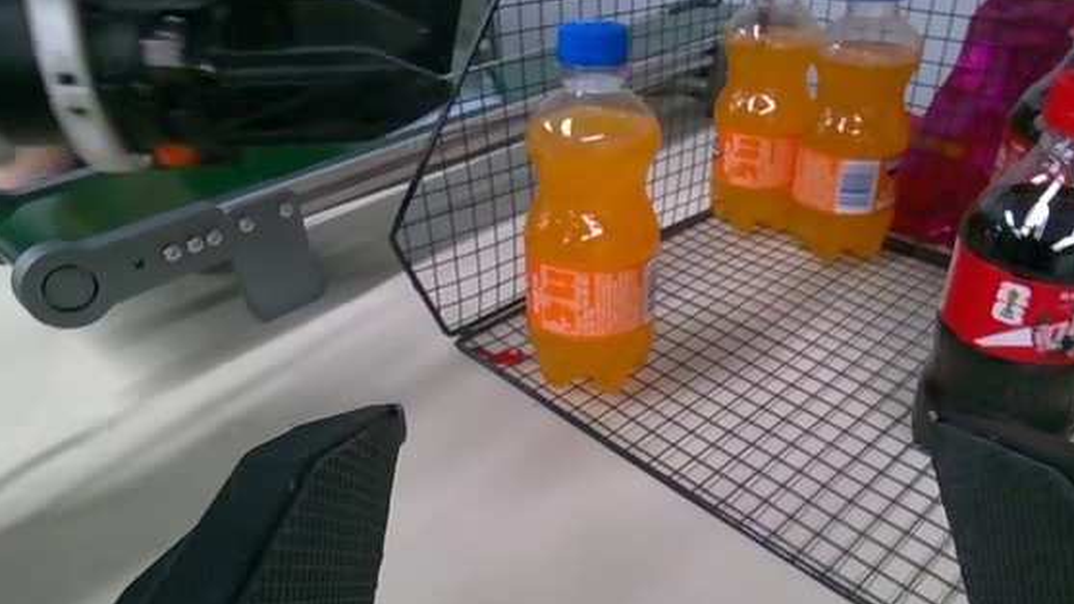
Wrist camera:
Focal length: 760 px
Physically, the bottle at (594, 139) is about 0.15 m in length.
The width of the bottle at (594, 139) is 0.05 m.
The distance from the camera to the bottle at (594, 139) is 0.31 m.
